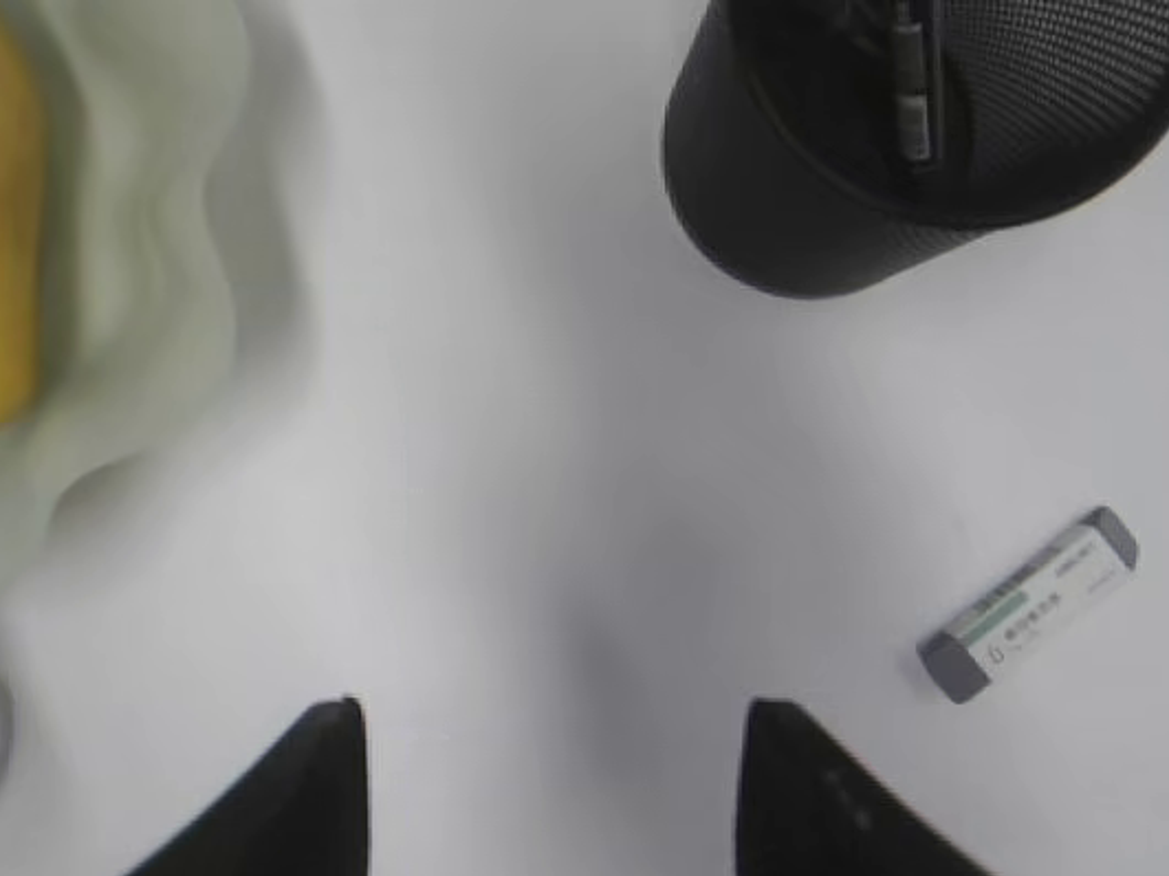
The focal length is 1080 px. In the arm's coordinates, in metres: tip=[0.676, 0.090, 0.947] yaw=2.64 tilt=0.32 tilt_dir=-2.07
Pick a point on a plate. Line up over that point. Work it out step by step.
Plate: at (157, 289)
Where the gripper would land: (540, 583)
Offset right in the image ≈ -0.088 m
Offset up in the image ≈ 0.071 m
Image right, in the arm's axes = (cos(yaw), sin(yaw)) = (cos(2.64), sin(2.64)) = (-0.877, 0.481)
Image up, in the arm's axes = (-sin(yaw), cos(yaw)) = (-0.481, -0.877)
Move = offset right · image right + offset up · image up = -0.088 · (-0.877, 0.481) + 0.071 · (-0.481, -0.877) = (0.043, -0.105) m
Target = tip + move = (0.676, 0.090) + (0.043, -0.105) = (0.719, -0.015) m
Length of the move = √(0.043² + (-0.105)²) = 0.113 m
Lined up to begin with (within 0.02 m)? 0.113 ≥ 0.02, so no
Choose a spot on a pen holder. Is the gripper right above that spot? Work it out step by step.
Pen holder: at (925, 133)
Where the gripper would land: (540, 583)
Offset right in the image ≈ 0.085 m
Offset up in the image ≈ 0.106 m
Image right, in the arm's axes = (cos(yaw), sin(yaw)) = (cos(2.64), sin(2.64)) = (-0.877, 0.481)
Image up, in the arm's axes = (-sin(yaw), cos(yaw)) = (-0.481, -0.877)
Move = offset right · image right + offset up · image up = 0.085 · (-0.877, 0.481) + 0.106 · (-0.481, -0.877) = (-0.126, -0.052) m
Target = tip + move = (0.676, 0.090) + (-0.126, -0.052) = (0.550, 0.038) m
Length of the move = √((-0.126)² + (-0.052)²) = 0.136 m
Lined up (within 0.02 m)? 0.136 ≥ 0.02, so no
